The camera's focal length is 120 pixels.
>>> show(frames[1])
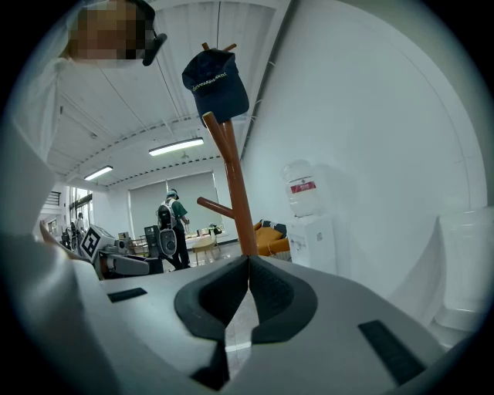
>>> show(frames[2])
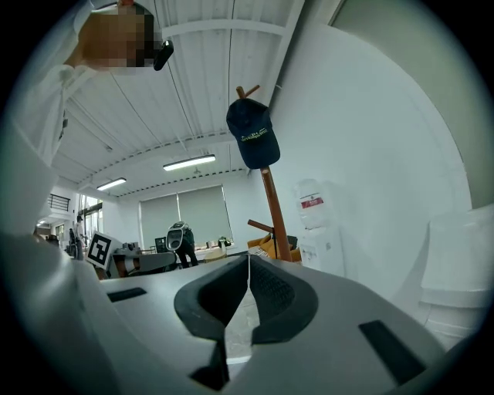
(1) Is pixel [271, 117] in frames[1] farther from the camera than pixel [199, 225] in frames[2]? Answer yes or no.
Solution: No
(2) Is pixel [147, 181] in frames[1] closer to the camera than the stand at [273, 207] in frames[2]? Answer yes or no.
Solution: No
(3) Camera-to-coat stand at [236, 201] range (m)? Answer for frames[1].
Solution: 0.22 m
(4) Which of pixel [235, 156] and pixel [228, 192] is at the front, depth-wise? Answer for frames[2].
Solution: Pixel [235, 156]
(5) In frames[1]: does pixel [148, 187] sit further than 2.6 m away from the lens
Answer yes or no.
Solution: Yes
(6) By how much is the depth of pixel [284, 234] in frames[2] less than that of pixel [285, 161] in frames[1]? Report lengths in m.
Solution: 1.10 m
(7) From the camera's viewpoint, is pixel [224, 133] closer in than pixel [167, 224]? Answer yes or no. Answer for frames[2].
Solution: Yes
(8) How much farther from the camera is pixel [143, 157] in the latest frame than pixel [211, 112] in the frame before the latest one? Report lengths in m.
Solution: 1.81 m
